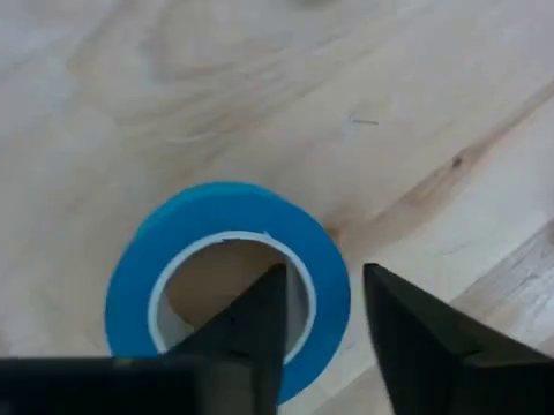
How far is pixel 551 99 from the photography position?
0.130 metres

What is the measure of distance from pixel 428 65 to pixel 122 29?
9.0 centimetres

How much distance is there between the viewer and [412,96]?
118 millimetres

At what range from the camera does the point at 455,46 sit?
11.8cm

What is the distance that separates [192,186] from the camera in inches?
4.25

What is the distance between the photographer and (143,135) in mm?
103

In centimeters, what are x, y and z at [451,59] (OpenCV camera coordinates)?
(5.7, -4.8, 11.9)

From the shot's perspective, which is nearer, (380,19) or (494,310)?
(380,19)

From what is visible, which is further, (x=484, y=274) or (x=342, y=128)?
(x=484, y=274)

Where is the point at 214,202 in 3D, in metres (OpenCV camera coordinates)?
(-0.015, -0.001, 0.090)

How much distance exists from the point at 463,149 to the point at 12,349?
151 mm

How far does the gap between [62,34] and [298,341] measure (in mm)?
99

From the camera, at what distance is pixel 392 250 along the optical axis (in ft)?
0.415

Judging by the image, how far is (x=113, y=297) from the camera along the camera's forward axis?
0.089m

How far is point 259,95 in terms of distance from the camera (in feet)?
0.353
